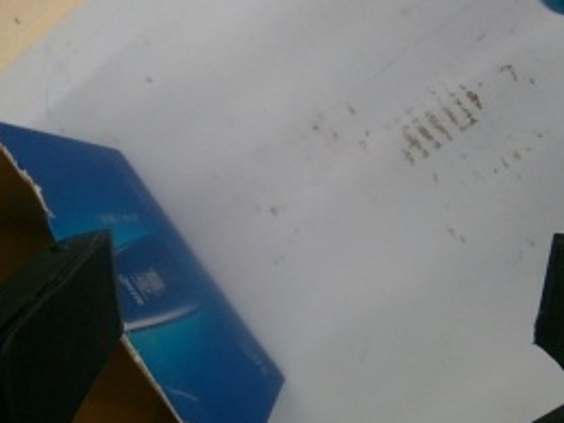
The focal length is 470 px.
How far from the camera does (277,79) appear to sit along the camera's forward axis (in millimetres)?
391

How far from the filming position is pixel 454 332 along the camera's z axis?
38.0 centimetres

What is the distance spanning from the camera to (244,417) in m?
0.298

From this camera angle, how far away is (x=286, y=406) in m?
0.403

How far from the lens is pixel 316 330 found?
0.396 m

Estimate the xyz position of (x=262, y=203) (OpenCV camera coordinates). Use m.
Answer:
(-0.017, -0.006, 0.397)

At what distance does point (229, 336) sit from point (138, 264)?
95 mm

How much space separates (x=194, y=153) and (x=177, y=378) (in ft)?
0.663

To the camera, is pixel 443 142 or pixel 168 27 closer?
pixel 443 142

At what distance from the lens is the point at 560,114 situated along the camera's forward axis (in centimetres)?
36.2

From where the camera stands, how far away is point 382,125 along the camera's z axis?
0.381m

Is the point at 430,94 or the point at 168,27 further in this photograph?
the point at 168,27

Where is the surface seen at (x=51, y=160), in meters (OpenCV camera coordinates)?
(-0.143, -0.032, 0.291)

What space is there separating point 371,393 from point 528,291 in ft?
0.494

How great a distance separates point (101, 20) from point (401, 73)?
0.855 ft

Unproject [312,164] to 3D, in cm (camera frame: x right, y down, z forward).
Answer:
(2.5, -3.8, 39.0)

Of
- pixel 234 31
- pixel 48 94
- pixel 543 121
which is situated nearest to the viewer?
pixel 543 121

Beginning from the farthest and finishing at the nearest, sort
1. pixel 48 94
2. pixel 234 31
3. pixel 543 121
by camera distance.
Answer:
1. pixel 48 94
2. pixel 234 31
3. pixel 543 121

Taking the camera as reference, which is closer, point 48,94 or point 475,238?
point 475,238

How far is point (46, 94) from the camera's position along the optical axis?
421 millimetres

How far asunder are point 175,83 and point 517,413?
0.391 m

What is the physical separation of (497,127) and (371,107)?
0.099 metres

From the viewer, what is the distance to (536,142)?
1.198 ft
